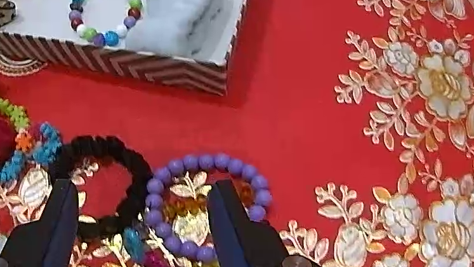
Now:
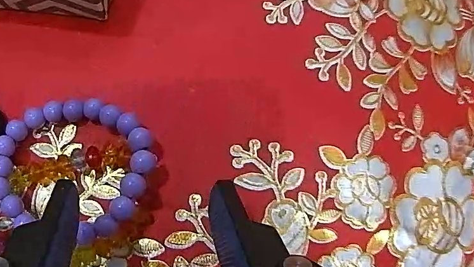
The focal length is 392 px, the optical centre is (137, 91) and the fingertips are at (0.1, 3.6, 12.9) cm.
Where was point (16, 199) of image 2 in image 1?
[167, 226]
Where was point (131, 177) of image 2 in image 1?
[254, 208]
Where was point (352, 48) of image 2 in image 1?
[394, 120]
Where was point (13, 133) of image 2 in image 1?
[161, 177]
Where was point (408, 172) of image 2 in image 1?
[431, 204]
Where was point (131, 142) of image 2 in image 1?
[254, 184]
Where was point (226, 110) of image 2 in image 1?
[312, 163]
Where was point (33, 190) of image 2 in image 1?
[174, 219]
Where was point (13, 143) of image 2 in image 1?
[162, 185]
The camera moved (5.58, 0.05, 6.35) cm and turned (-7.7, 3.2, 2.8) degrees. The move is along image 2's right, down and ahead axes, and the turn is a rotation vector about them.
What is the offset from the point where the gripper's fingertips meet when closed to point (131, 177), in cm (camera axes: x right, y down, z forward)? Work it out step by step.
In image 1: (254, 208)
Lens distortion: too large to triangulate
Estimated depth ≈ 13.8 cm
Right of the camera = (x - centre x) × depth / focal length = (131 - 137) × 13.8 / 392 = -0.2 cm
Down from the camera = (y - centre y) × depth / focal length = (177 - 91) × 13.8 / 392 = 3.0 cm
Offset = (right, down, depth) - fingertips = (-0.2, 3.0, 13.8) - (0.1, 3.6, 12.9) = (-0.3, -0.6, 0.9) cm
Between the fingers? maybe
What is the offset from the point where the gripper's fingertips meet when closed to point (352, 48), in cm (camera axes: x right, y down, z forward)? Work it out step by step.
In image 1: (394, 120)
Lens distortion: too large to triangulate
Estimated depth ≈ 15.5 cm
Right of the camera ≈ 9.6 cm
Down from the camera ≈ -1.9 cm
Offset = (right, down, depth) - fingertips = (9.6, -1.9, 15.5) - (0.1, 3.6, 12.9) = (9.5, -5.5, 2.6) cm
Between the fingers? no
